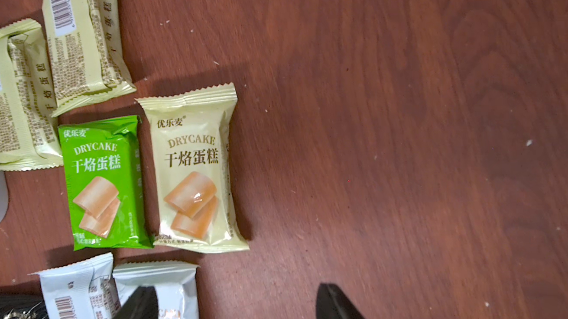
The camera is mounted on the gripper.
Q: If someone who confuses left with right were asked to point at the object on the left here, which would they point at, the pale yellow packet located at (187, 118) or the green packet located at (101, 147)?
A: The pale yellow packet
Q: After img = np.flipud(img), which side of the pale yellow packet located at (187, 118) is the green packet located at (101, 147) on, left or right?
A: Left
